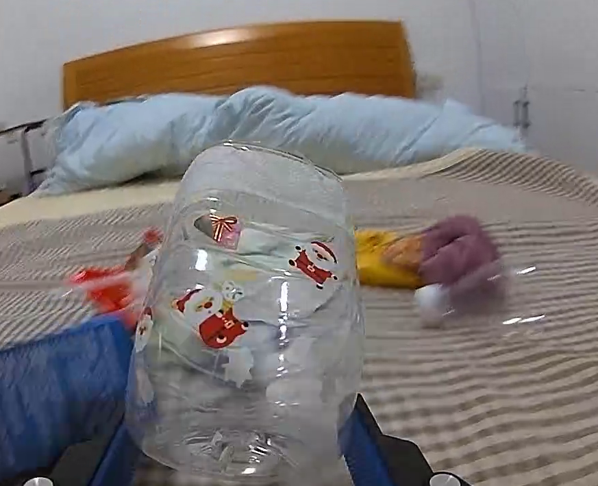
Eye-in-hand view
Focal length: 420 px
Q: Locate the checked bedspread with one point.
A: column 553, row 390
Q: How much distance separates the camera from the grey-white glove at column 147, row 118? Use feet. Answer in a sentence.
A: I can't spot any grey-white glove.
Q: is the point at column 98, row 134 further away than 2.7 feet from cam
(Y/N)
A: Y
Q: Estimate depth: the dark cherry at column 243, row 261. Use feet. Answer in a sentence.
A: No dark cherry in view, so I can't say.
